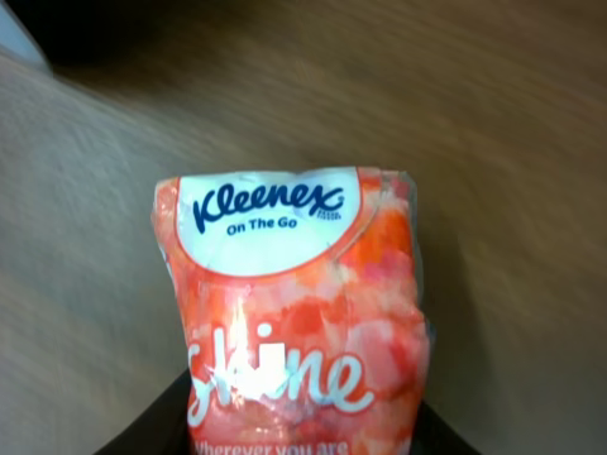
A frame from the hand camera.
Operator: The spot at column 406, row 264 and the spot at column 115, row 109: which one is nearer to the camera?
Robot: Pretty sure it's the spot at column 406, row 264.
Operator: Would you say the spot at column 507, row 278 lies more than 7.3 inches from where the camera is?
Robot: nope
Operator: Depth of the spot at column 10, row 159 from the viewer?
Robot: About 4.8 inches.
Operator: So how far away from us is the spot at column 574, row 301 in this picture?
Robot: Close to 4.1 inches.
Operator: Would you say the spot at column 359, row 144 sits under 5.7 inches away from the camera?
Robot: yep
